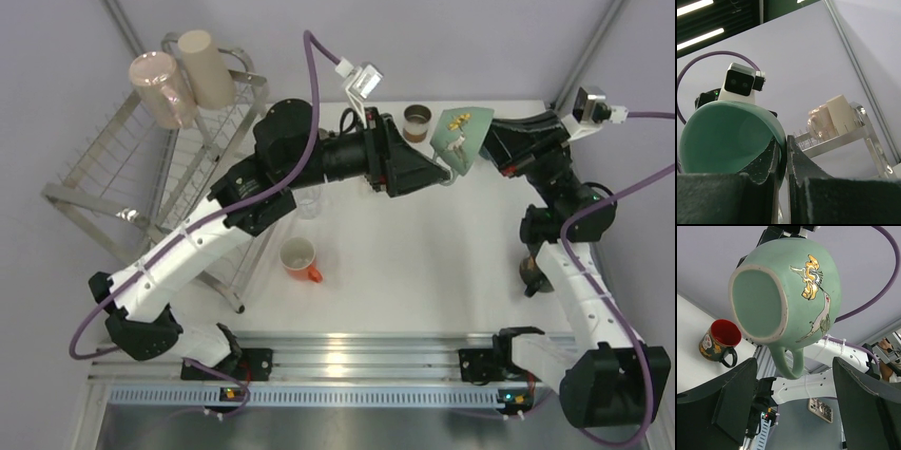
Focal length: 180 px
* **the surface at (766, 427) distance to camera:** 0.623 meters
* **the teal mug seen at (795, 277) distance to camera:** 0.115 meters
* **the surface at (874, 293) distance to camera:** 0.644 meters
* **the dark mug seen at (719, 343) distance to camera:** 0.556 meters
